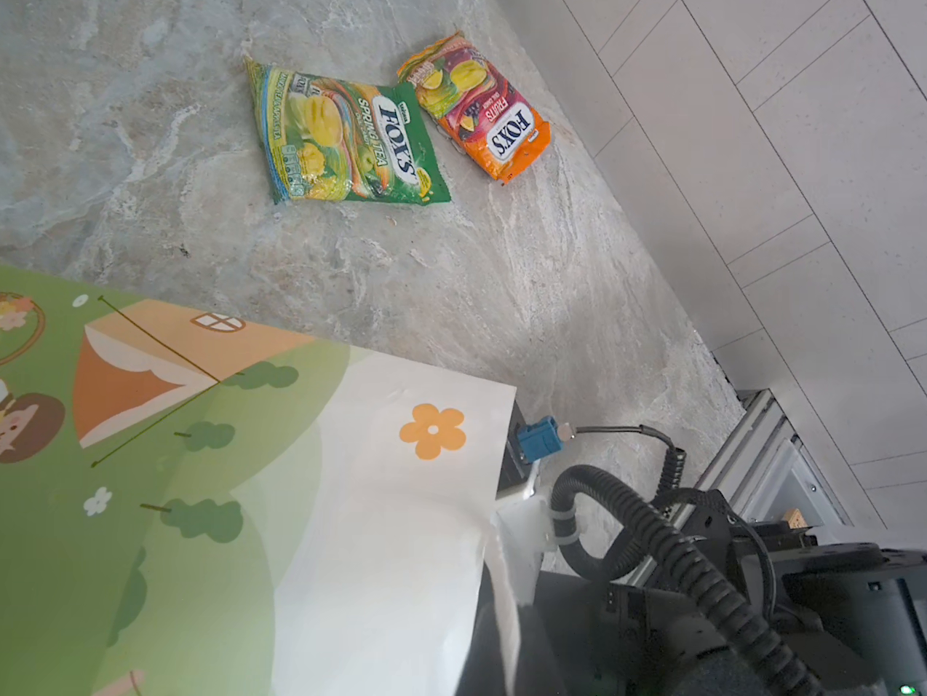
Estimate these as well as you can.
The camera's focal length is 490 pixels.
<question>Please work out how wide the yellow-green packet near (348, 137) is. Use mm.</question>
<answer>159 mm.</answer>
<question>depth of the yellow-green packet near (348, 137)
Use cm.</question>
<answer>43.6 cm.</answer>
